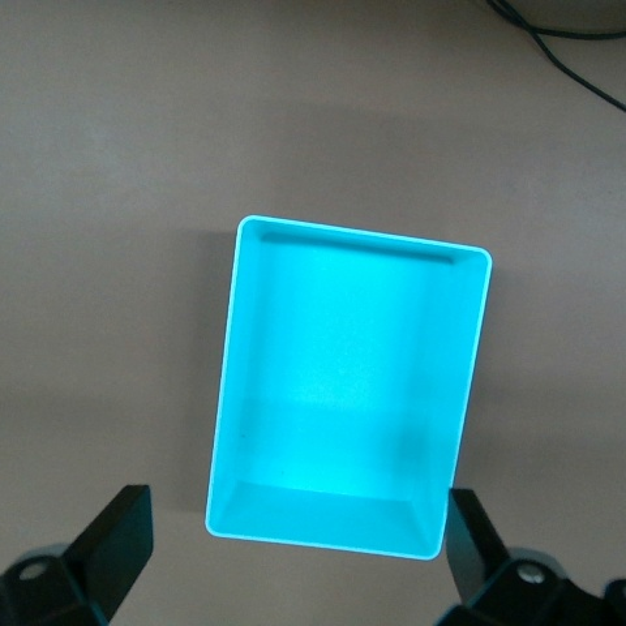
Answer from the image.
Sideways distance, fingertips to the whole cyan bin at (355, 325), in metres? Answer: Right: 0.036 m
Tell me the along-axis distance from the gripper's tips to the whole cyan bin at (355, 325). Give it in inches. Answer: 16.4 in
